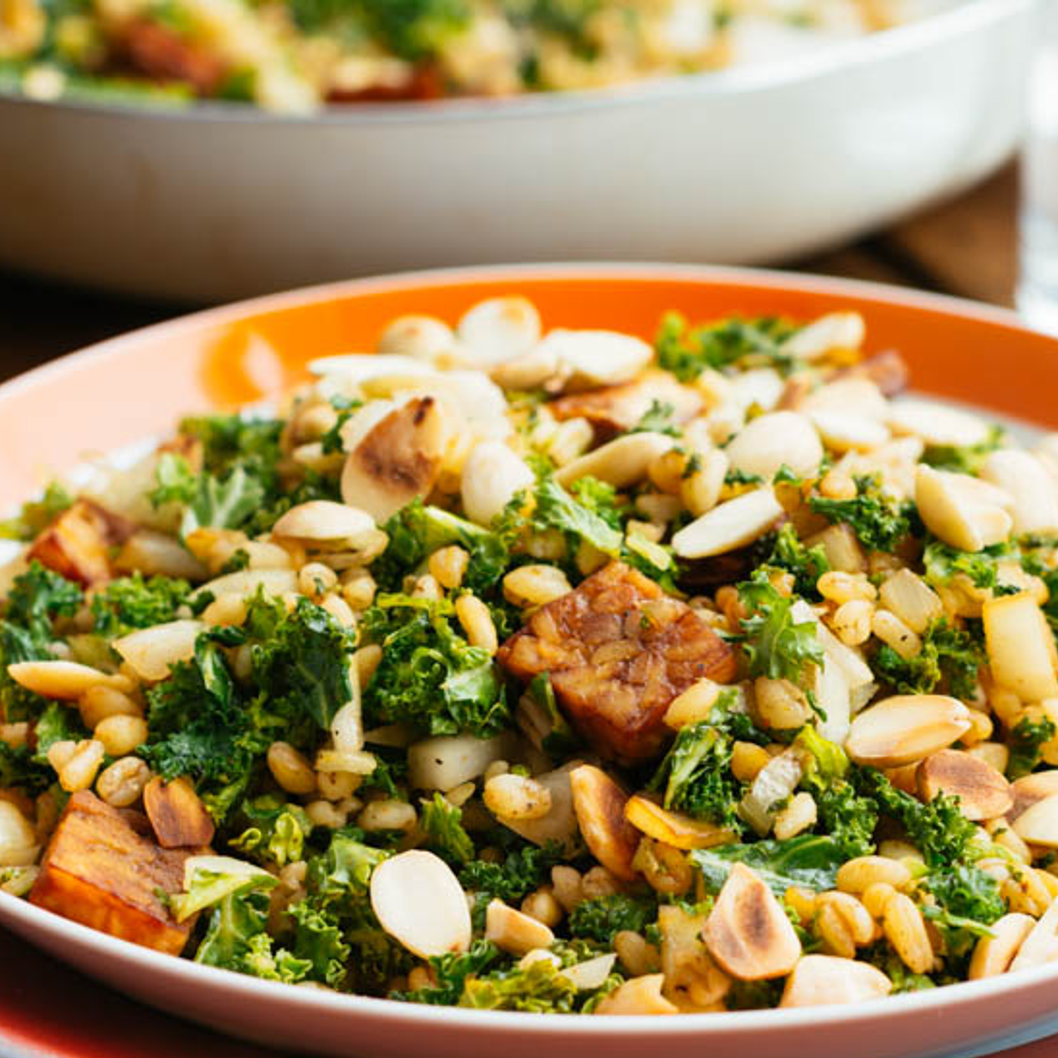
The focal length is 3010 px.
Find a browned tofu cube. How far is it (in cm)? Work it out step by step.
Location: (618, 659)
Opposite edges: (504, 641), (732, 676)
Span in the image = sqrt((732 - 504)**2 + (676 - 641)**2) = 231 px
Actual span ~ 3.2 cm
Distance from the camera = focal length * actual span / span in the image = 3010 * 3.2 / 231 = 41.7 cm
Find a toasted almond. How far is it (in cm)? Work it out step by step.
Location: (906, 728)
Opposite edges: (846, 746), (970, 713)
Span in the image = sqrt((970 - 846)**2 + (746 - 713)**2) = 128 px
Actual span ~ 1.8 cm
Distance from the camera = focal length * actual span / span in the image = 3010 * 1.8 / 128 = 42.3 cm
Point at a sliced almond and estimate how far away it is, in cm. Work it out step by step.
Location: (398, 458)
Opposite edges: (358, 508), (443, 402)
Span in the image = sqrt((443 - 358)**2 + (508 - 402)**2) = 136 px
Actual span ~ 2.0 cm
Distance from the camera = focal length * actual span / span in the image = 3010 * 2.0 / 136 = 44.3 cm
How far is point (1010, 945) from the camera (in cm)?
38.8
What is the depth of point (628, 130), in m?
0.592
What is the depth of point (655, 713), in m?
0.408
